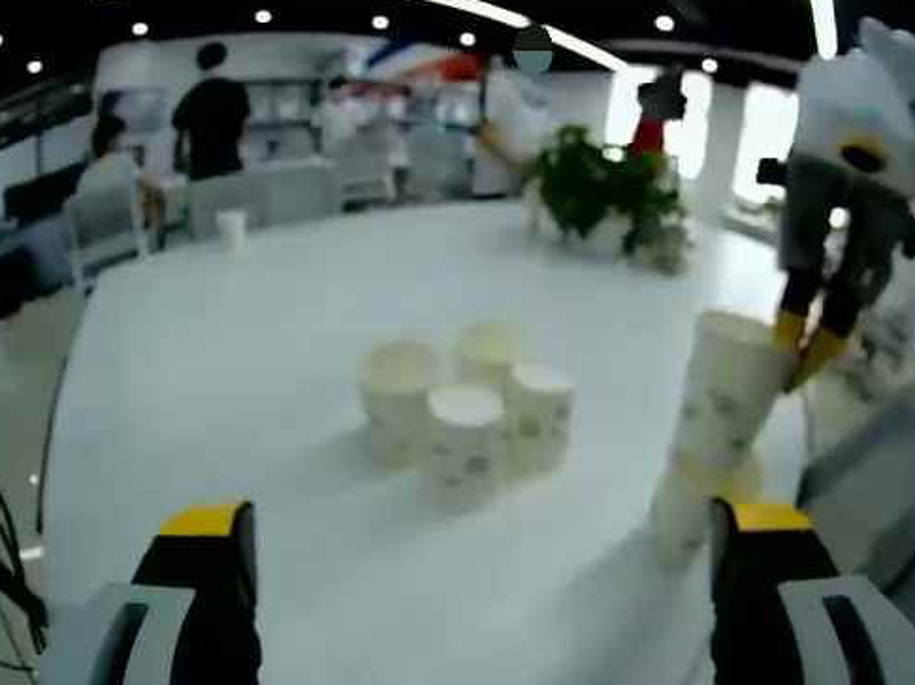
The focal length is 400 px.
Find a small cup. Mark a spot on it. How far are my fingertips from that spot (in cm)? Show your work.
Where the fingertips would meet: pixel (462, 489), depth ≈ 12.4 cm
Small cup: pixel (465, 413), depth ≈ 26.2 cm
Forward = object depth - fingertip depth = 26.2 - 12.4 = 13.8 cm
Right of the fingertips ≈ 0.0 cm
Down from the fingertips ≈ 0.1 cm
Straight-line distance = sqrt(forward^2 + right^2 + down^2) = sqrt(13.8^2 + 0.0^2 + 0.1^2) = 13.8 cm
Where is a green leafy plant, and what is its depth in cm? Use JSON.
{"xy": [588, 187], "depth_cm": 78.9}
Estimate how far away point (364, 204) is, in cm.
279.8
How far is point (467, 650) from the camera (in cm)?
18.4
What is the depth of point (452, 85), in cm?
472.3
